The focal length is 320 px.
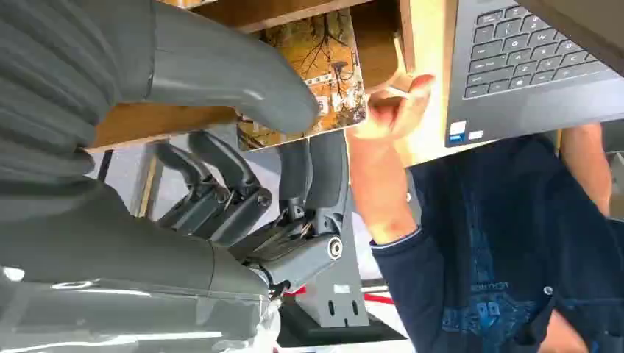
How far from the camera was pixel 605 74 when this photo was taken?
0.357 meters
